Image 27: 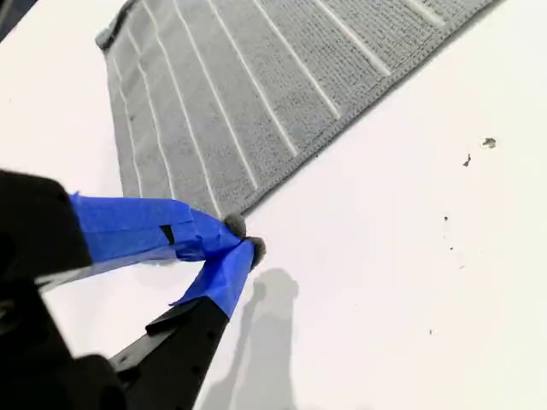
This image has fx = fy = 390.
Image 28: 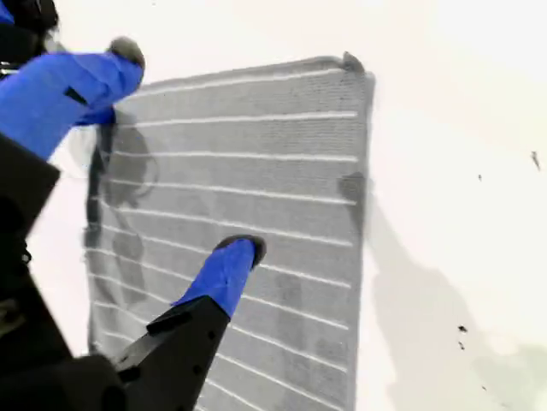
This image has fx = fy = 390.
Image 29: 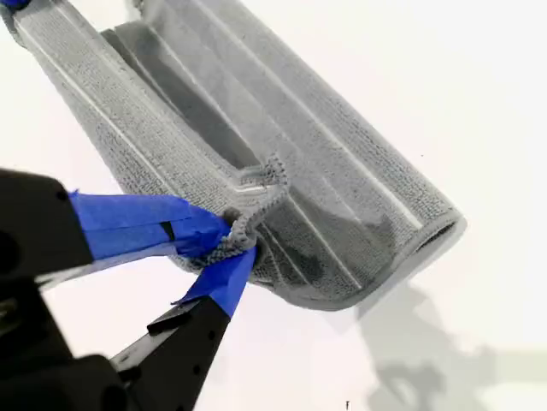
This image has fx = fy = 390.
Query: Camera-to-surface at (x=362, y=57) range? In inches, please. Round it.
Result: approx. 8 inches
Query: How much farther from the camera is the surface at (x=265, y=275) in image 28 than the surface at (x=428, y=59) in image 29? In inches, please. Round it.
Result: 2 inches
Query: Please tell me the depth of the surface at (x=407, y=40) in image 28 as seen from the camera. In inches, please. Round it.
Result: approx. 8 inches
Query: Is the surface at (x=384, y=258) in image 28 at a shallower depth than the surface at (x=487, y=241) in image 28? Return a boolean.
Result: false
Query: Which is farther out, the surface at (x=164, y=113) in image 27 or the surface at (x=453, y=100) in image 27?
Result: the surface at (x=164, y=113) in image 27
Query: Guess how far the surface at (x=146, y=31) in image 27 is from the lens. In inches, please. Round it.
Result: approx. 12 inches
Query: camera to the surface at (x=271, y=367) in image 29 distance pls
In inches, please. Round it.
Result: approx. 11 inches
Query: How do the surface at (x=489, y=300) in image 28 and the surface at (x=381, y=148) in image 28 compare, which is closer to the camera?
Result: the surface at (x=489, y=300) in image 28
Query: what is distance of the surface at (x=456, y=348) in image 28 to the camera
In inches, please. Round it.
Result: approx. 8 inches
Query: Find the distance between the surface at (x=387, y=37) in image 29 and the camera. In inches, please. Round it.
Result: approx. 8 inches
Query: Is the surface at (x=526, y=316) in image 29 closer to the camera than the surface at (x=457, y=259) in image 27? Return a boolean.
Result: false
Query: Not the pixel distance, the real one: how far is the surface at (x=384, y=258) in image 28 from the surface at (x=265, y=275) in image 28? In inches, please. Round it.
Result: approx. 3 inches
